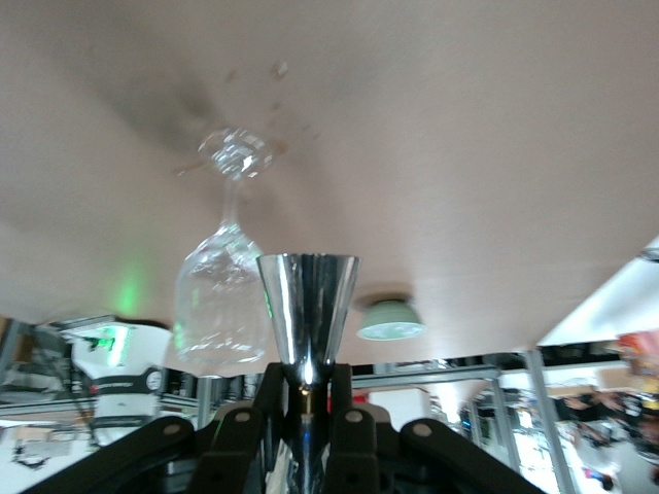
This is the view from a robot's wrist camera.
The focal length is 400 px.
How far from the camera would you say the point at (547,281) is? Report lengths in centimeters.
approximately 76.0 cm
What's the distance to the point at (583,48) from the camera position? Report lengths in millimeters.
approximately 303 mm
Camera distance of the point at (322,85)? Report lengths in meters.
approximately 0.323 m
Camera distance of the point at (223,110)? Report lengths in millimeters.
approximately 340 mm
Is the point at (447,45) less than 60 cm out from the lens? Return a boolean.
true
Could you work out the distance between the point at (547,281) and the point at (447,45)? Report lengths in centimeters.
approximately 60.6 cm
